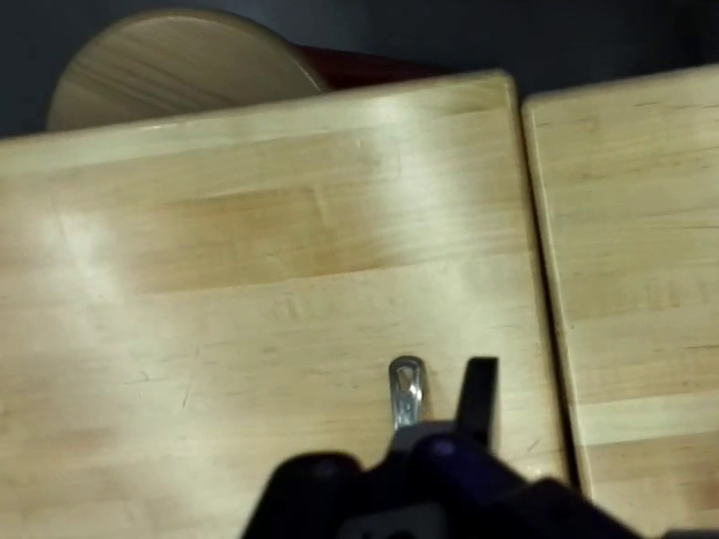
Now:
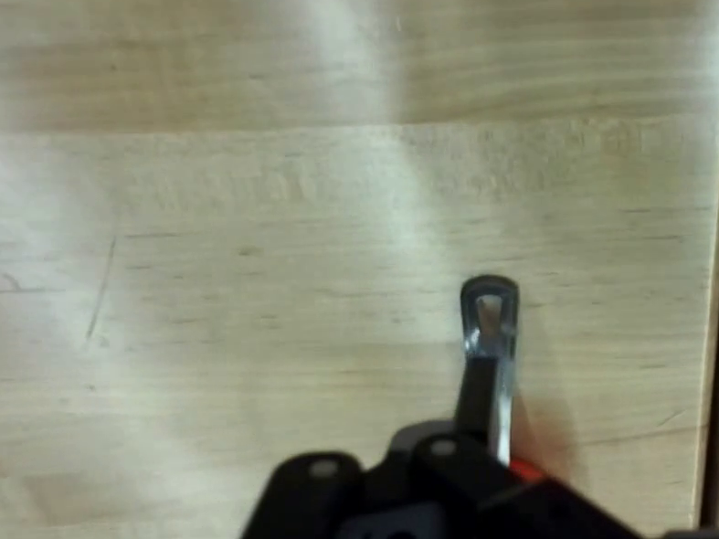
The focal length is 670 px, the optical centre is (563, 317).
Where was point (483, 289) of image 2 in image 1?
[402, 364]
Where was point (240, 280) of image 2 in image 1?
[265, 367]
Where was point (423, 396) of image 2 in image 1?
[374, 435]
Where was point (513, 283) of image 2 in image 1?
[420, 360]
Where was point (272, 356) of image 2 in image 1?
[284, 413]
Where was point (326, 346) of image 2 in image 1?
[314, 405]
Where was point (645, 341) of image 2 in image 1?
[506, 392]
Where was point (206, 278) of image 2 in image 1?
[246, 367]
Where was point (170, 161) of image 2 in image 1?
[227, 302]
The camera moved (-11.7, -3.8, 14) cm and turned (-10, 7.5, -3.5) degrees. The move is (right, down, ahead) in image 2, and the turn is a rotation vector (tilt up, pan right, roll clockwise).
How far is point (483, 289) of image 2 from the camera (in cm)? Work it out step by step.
In image 1: (402, 364)
Lens distortion: small
Corrected for the turn = (402, 364) rotated by (10, -7.5, 3.5) degrees = (305, 233)
Shift in x = 305 − 483 = -178 px
Pixels from centre = 305 − 563 = -258 px
Depth = (focal length × move right − pixels from centre × move ahead) ÷ shift = (670 × (-11.7) − (-258) × 14) ÷ (-178) = (-7839 − (-3612)) ÷ (-178) = -4227 ÷ (-178) = 23.7 cm
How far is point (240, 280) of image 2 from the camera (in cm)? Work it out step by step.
In image 1: (265, 367)
Lens distortion: small
Corrected for the turn = (265, 367) rotated by (10, -7.5, 3.5) degrees = (152, 226)
Shift in x = 152 − 240 = -88 px
Pixels from centre = 152 − 563 = -411 px
Depth = (focal length × move right − pixels from centre × move ahead) ÷ shift = (670 × (-11.7) − (-411) × 14) ÷ (-88) = (-7839 − (-5754)) ÷ (-88) = -2085 ÷ (-88) = 23.7 cm
